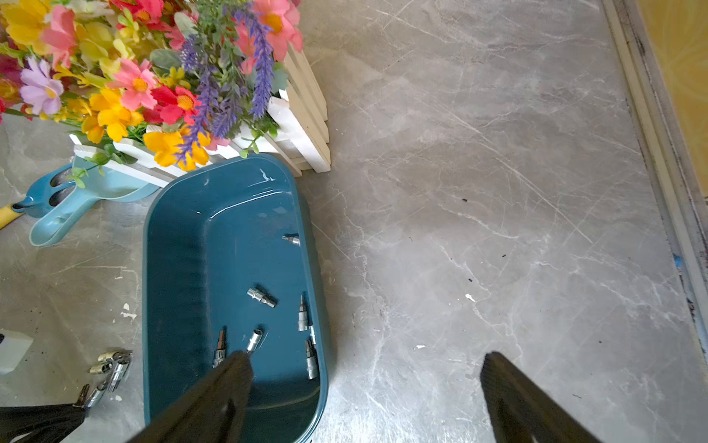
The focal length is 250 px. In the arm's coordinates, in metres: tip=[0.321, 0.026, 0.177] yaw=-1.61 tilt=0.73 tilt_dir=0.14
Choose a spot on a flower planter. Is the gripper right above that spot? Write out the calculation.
Flower planter: at (302, 114)
Where the gripper would land: (389, 319)
Error right in the picture ≈ -0.072 m
Error up in the picture ≈ 0.172 m
Picture right, in the arm's axes = (cos(yaw), sin(yaw)) = (cos(-1.61), sin(-1.61)) = (-0.039, -0.999)
Picture up, in the arm's axes = (-sin(yaw), cos(yaw)) = (0.999, -0.039)
Move = error right · picture right + error up · picture up = -0.072 · (-0.039, -0.999) + 0.172 · (0.999, -0.039) = (0.175, 0.065) m
Goal = tip + move = (0.321, 0.026) + (0.175, 0.065) = (0.496, 0.091) m
Length of the move = √(0.175² + 0.065²) = 0.187 m
Lined up (within 0.02 m)? 0.187 ≥ 0.02, so no
